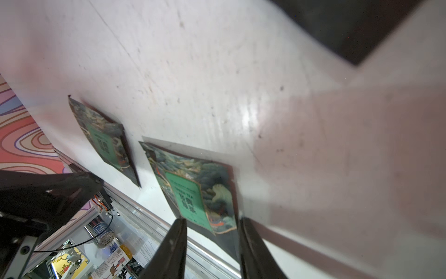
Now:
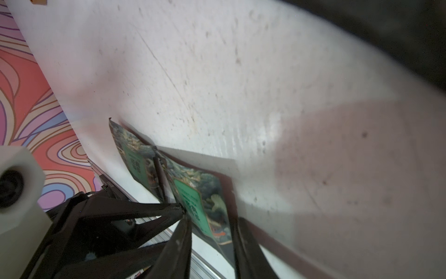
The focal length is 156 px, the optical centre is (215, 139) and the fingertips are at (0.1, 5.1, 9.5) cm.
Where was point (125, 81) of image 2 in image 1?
[79, 53]
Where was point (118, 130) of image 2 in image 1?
[79, 108]
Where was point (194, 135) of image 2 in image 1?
[153, 106]
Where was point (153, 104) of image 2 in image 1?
[111, 77]
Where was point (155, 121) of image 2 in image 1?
[116, 96]
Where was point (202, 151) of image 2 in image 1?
[163, 122]
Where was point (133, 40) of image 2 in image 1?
[81, 4]
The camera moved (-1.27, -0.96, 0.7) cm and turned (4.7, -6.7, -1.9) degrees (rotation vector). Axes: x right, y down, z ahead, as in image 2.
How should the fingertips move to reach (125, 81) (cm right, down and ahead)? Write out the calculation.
Match in image 1: (79, 53)
Lens distortion: small
Corrected for the turn = (79, 53) rotated by (-4.7, 6.7, 1.9) degrees = (115, 72)
Disparity in x = 115 - 125 = -10 px
Pixels from centre = 115 - 215 = -100 px
Depth = (focal length * move right - pixels from centre * move ahead) / disparity = (156 * (-1.27) - (-100) * 0.7) / (-10) = (-198.12 - (-70)) / (-10) = -128.12 / (-10) = 12.8 cm
Right of the camera ~ -7.4 cm
Down from the camera ~ -4.4 cm
Offset = (right, down, depth) - fingertips = (-7.4, -4.4, 12.8) - (0.1, 5.1, 9.5) = (-7.5, -9.5, 3.3) cm
Between the fingers? no
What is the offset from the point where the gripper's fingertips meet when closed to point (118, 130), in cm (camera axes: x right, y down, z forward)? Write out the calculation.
Match in image 1: (79, 108)
Lens distortion: small, but non-square pixels can throw off triangulation
Depth ~ 15.7 cm
Right of the camera = (x - centre x) * depth / focal length = (118 - 215) * 15.7 / 156 = -9.8 cm
Down from the camera = (y - centre y) * depth / focal length = (130 - 139) * 15.7 / 156 = -0.9 cm
Offset = (right, down, depth) - fingertips = (-9.8, -0.9, 15.7) - (0.1, 5.1, 9.5) = (-9.9, -6.0, 6.2) cm
Between the fingers? no
